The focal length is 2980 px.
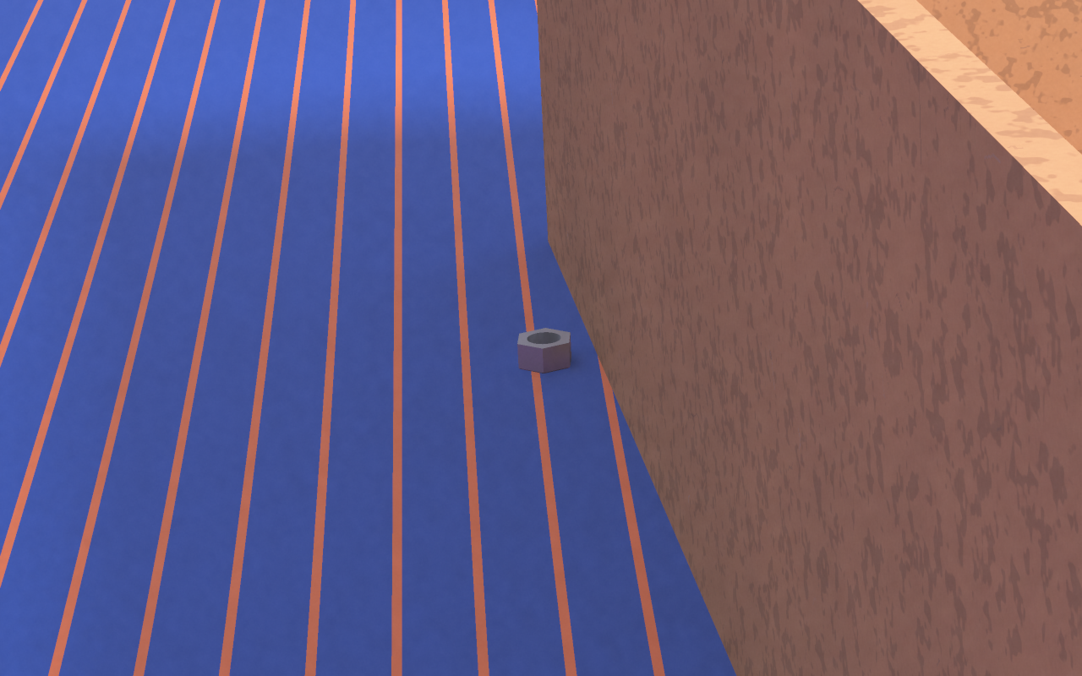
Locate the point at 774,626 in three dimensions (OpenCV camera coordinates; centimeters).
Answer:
(3.1, 3.9, 39.9)

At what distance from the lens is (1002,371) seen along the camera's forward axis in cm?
27.1

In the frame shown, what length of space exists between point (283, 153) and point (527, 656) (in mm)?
275

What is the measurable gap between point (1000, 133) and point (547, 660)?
0.622ft

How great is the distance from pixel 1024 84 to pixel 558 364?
0.133m

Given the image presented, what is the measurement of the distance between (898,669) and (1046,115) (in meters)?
0.318

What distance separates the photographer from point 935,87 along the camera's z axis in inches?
11.30

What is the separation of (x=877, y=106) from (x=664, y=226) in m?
0.154

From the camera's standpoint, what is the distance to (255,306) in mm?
596

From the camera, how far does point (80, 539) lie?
491 millimetres

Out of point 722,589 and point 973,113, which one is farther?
point 722,589

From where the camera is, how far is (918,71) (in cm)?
29.3

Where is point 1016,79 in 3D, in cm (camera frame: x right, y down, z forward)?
(9.9, -5.4, 62.1)

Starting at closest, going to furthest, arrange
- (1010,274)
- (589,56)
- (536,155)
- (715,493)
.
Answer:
(1010,274)
(715,493)
(589,56)
(536,155)

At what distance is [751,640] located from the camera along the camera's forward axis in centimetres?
41.9

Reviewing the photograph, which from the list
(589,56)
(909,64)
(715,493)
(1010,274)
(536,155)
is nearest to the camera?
(1010,274)

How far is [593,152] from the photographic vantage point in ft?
1.773

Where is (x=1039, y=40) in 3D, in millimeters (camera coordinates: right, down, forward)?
(103, -62, 619)

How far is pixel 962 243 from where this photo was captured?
0.282 meters

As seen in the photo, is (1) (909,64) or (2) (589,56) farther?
(2) (589,56)

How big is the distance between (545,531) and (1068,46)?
7.73 inches

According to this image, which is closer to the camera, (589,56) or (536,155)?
(589,56)

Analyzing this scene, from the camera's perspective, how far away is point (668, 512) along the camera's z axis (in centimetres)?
48.8
